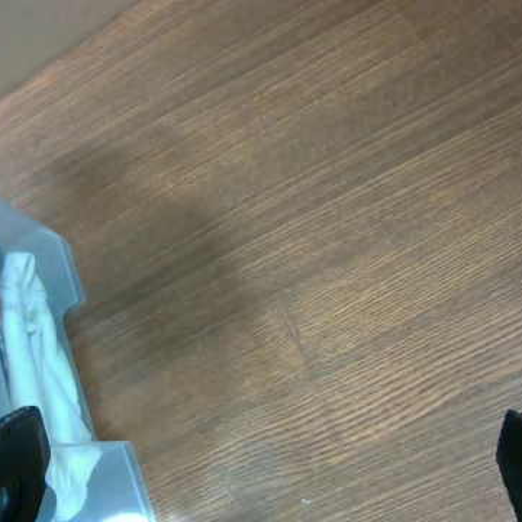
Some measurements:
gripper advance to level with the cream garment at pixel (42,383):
14.7 cm
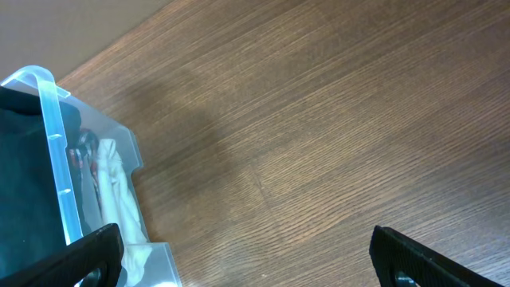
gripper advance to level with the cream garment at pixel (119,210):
14.8 cm
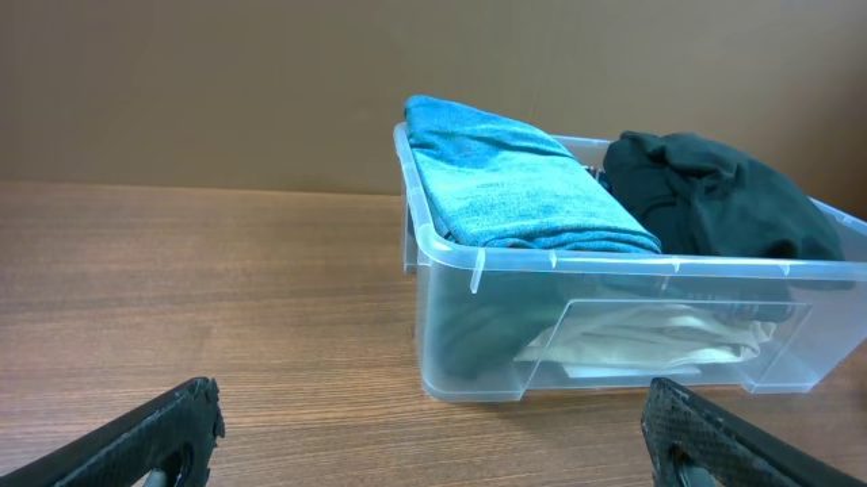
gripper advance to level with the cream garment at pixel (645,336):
18.2 cm
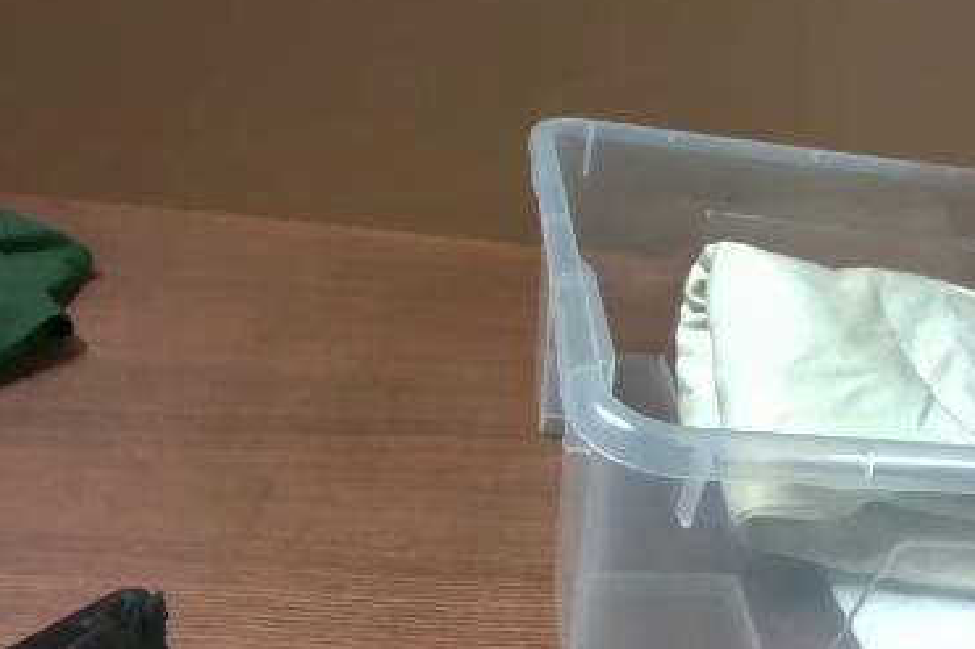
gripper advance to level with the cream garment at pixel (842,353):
26.3 cm
